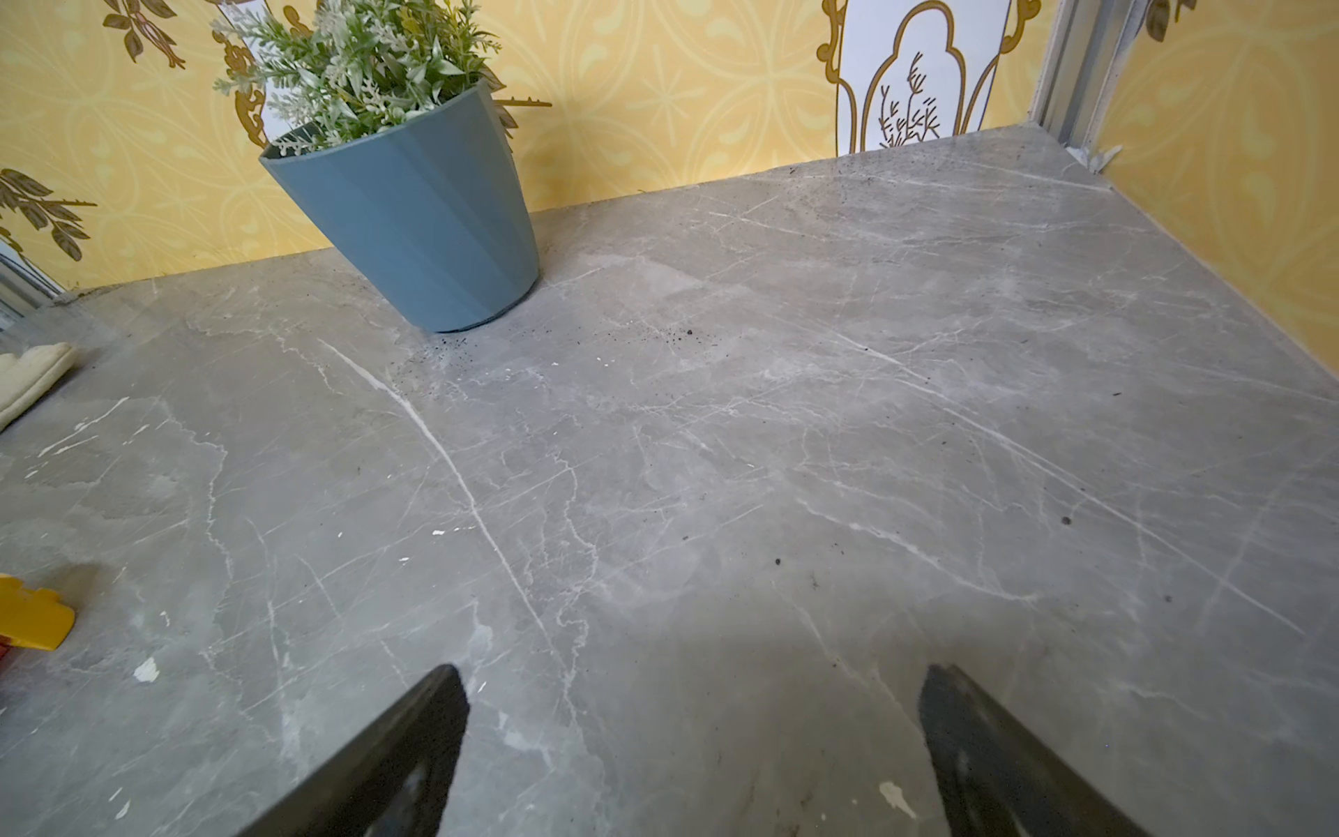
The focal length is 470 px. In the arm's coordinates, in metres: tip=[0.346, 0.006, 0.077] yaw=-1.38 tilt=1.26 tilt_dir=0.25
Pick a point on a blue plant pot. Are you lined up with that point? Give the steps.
Blue plant pot: at (419, 224)
Going straight down, the gripper lands at: (734, 777)
Offset right in the image ≈ -0.165 m
Offset up in the image ≈ 0.248 m
Image right, in the arm's axes = (cos(yaw), sin(yaw)) = (cos(-1.38), sin(-1.38)) = (0.190, -0.982)
Image up, in the arm's axes = (-sin(yaw), cos(yaw)) = (0.982, 0.190)
Move = offset right · image right + offset up · image up = -0.165 · (0.190, -0.982) + 0.248 · (0.982, 0.190) = (0.212, 0.209) m
Goal = tip + move = (0.346, 0.006) + (0.212, 0.209) = (0.558, 0.215) m
Distance to move = √(0.212² + 0.209²) = 0.298 m
Lined up (within 0.02 m)? 0.298 ≥ 0.02, so no
